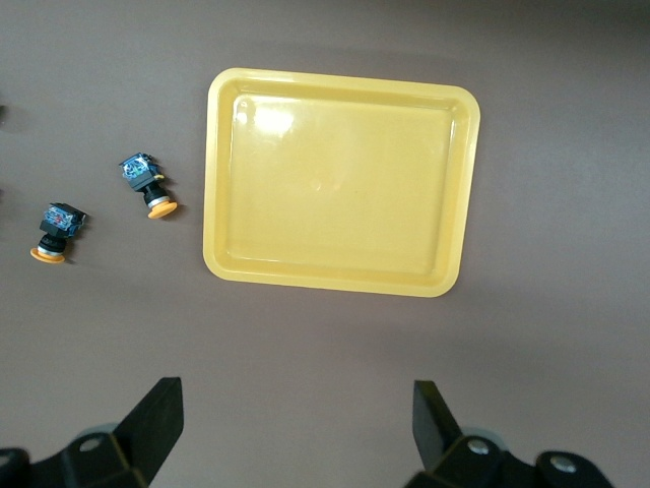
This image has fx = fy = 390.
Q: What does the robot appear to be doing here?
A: Possibly putting small items on a tray
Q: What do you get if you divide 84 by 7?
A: Dividing 84 by 7 gives 12.
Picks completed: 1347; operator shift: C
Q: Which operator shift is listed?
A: Shift C
Q: What's the range from the camera to the yellow tray located at x=214, y=183? I need it in cm. Digits only.
A: 49.5
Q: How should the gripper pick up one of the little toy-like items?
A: Gently, by its sides
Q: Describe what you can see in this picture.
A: A shiny yellow tray lies on a grey surface with two small blue, black and orange toy-like objects to its left and black gripper fingers at the bottom.
